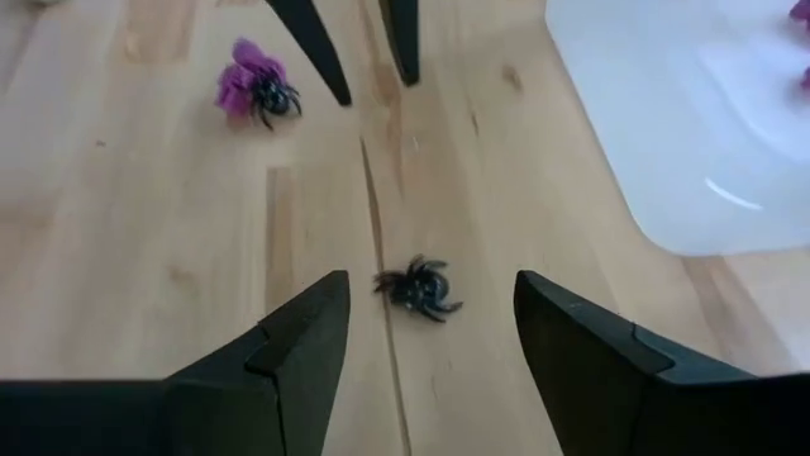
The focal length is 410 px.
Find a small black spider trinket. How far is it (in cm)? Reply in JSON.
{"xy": [418, 289], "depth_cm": 15.5}
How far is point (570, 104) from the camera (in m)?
0.209
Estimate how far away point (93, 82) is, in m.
0.210
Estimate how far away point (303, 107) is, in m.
0.205
